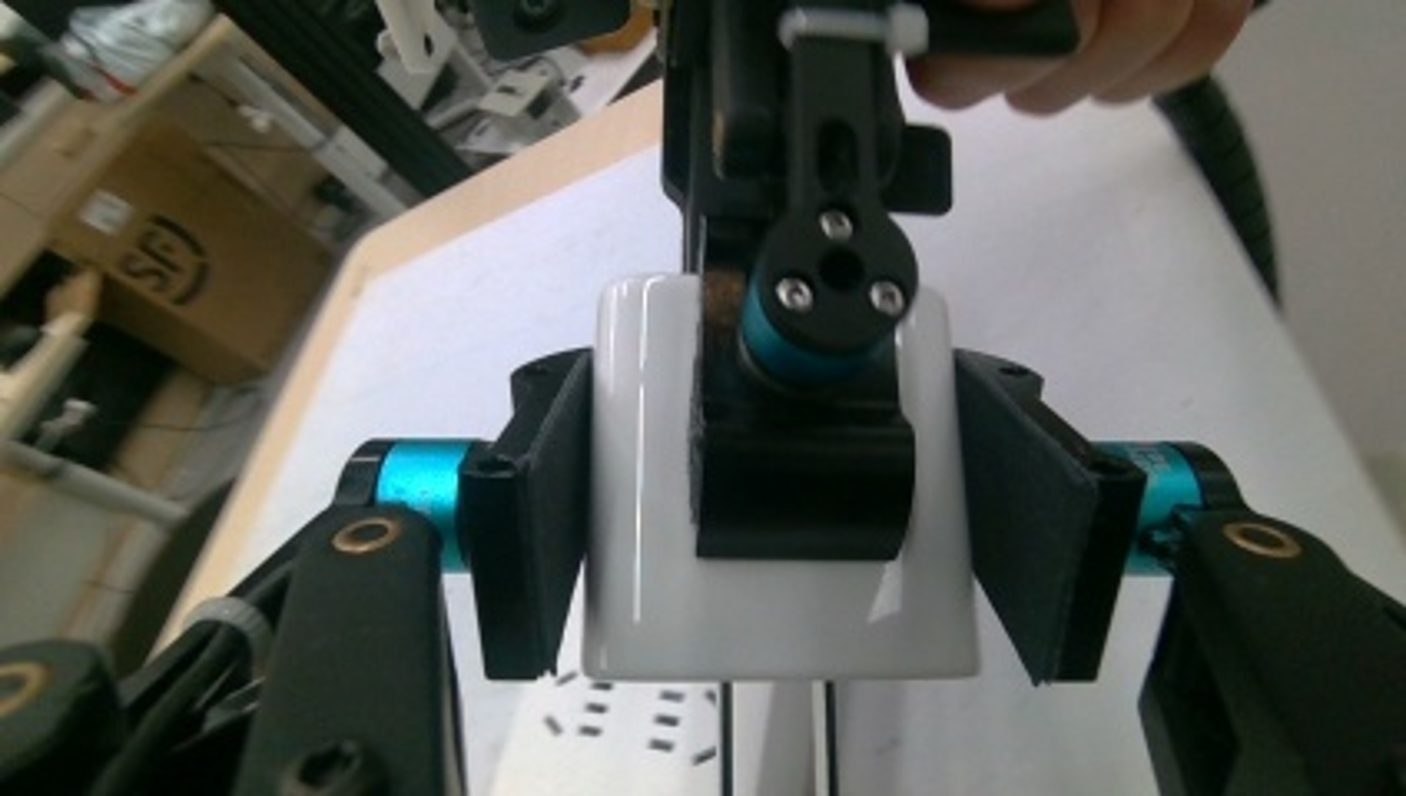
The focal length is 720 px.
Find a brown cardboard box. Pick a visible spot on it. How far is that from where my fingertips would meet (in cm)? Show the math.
Where the fingertips would meet: pixel (765, 445), depth ≈ 11.4 cm
Brown cardboard box: pixel (213, 266), depth ≈ 224.6 cm
Forward = object depth − fingertip depth = 224.6 − 11.4 = 213.2 cm
Right of the fingertips ≈ -155.1 cm
Down from the fingertips ≈ -42.0 cm
Distance = √(forward² + right² + down²) = √(213.2² + (-155.1)² + (-42.0)²) = 267.0 cm
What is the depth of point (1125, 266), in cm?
23.6
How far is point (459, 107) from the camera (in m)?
2.448
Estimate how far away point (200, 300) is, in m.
2.188
